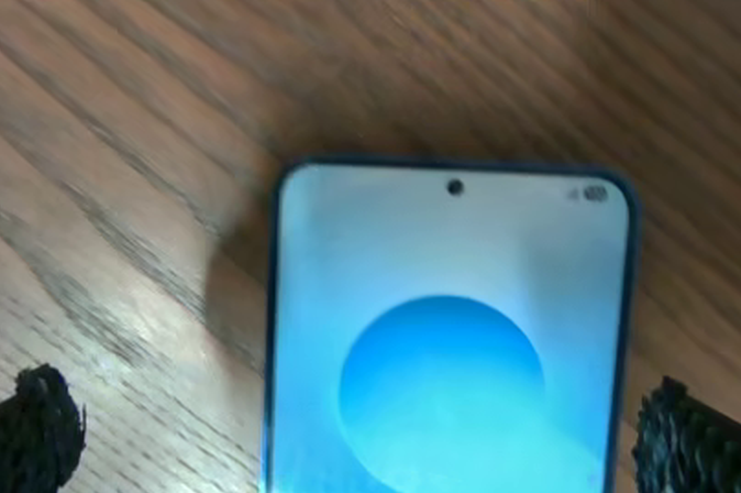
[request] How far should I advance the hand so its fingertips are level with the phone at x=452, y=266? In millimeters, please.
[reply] Estimated 38 millimeters.
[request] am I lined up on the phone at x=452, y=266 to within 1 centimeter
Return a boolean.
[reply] False
